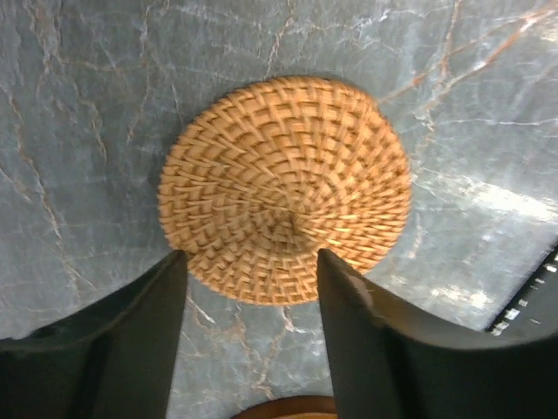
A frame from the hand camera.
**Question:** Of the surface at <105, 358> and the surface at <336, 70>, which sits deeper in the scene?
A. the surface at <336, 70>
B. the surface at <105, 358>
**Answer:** A.

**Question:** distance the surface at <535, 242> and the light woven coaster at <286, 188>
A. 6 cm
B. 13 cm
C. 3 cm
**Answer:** B.

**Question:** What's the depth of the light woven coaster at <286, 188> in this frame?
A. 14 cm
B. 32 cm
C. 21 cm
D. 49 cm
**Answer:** A.

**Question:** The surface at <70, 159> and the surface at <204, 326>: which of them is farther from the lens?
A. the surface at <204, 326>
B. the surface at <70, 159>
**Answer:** A.

